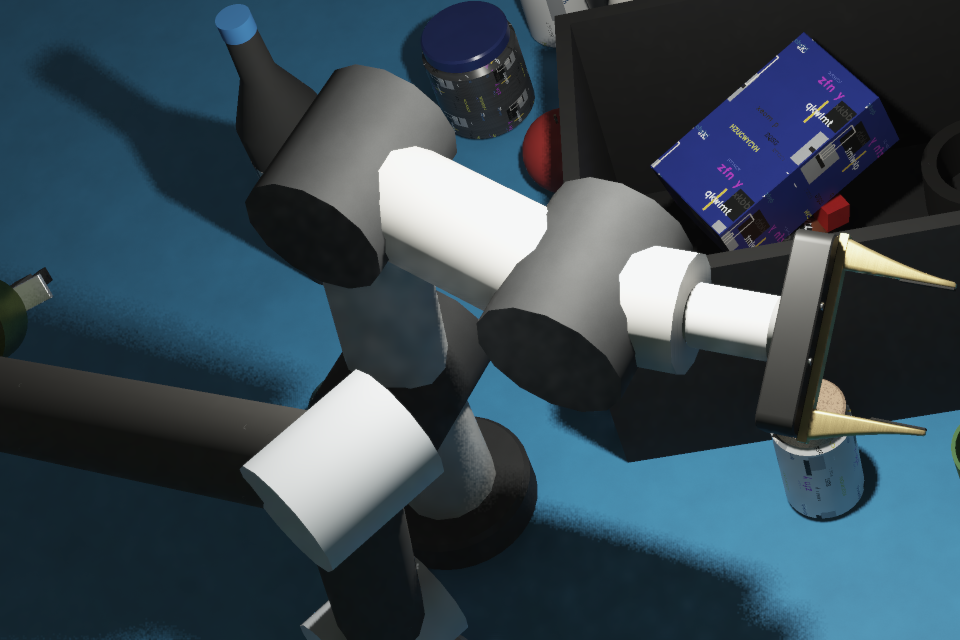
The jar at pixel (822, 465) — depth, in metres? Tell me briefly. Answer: Approximately 1.55 m.
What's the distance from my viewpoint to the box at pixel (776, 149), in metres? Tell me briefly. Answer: Estimated at 1.64 m.
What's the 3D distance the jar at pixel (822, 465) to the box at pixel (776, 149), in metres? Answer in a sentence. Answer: It comes to 0.26 m.
